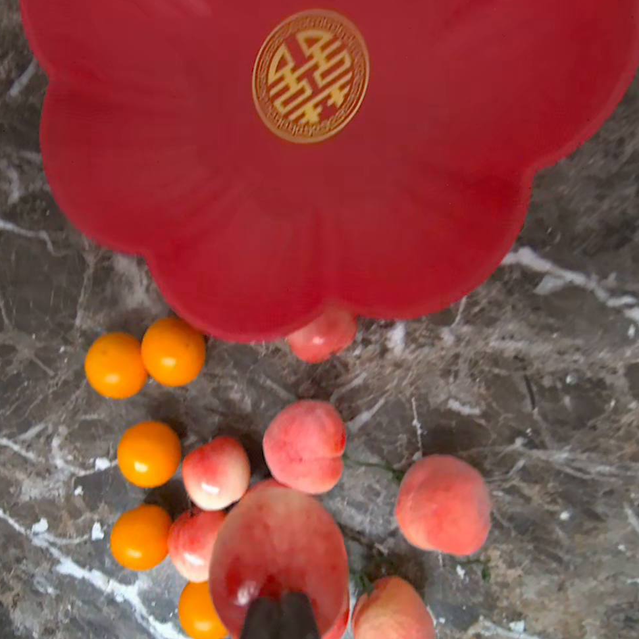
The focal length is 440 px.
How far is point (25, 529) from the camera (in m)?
0.278
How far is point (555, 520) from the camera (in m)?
0.220
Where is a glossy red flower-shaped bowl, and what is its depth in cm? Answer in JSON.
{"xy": [301, 136], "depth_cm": 22.9}
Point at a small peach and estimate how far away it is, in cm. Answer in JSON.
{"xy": [393, 624], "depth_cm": 20.1}
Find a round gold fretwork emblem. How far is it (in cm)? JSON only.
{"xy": [309, 81], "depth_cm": 22.7}
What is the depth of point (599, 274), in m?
0.210
